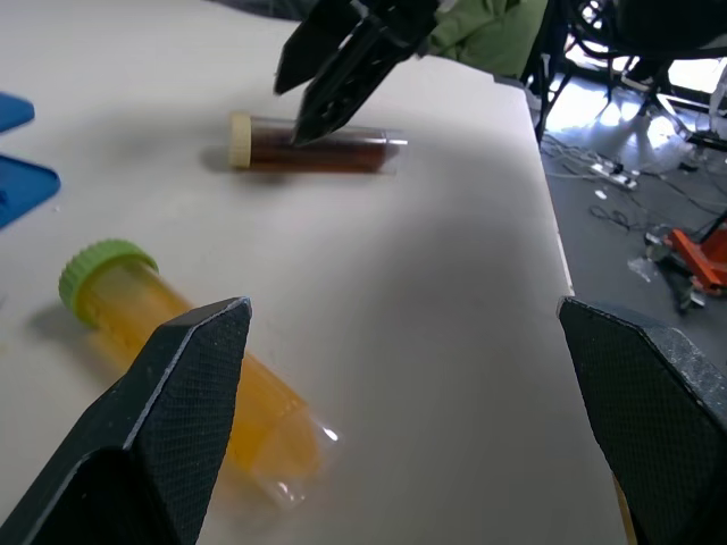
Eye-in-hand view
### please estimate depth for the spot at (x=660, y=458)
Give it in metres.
about 0.07 m

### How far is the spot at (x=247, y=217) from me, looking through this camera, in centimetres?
about 25 cm

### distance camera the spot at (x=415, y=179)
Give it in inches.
about 12 in

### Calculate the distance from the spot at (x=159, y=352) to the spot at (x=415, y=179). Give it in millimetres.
about 263 mm

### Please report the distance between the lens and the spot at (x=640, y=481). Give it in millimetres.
about 73 mm

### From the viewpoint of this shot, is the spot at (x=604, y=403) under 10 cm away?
yes

